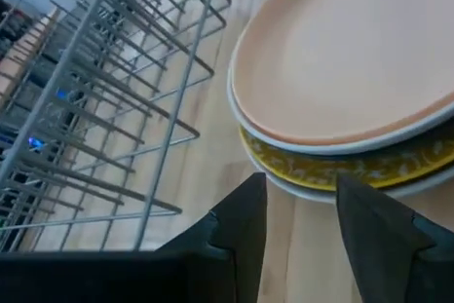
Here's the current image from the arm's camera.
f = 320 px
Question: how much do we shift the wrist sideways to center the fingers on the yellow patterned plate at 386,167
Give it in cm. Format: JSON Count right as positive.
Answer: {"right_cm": 4.8}

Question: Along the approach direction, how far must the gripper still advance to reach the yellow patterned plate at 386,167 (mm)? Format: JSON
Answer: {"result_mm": 51}

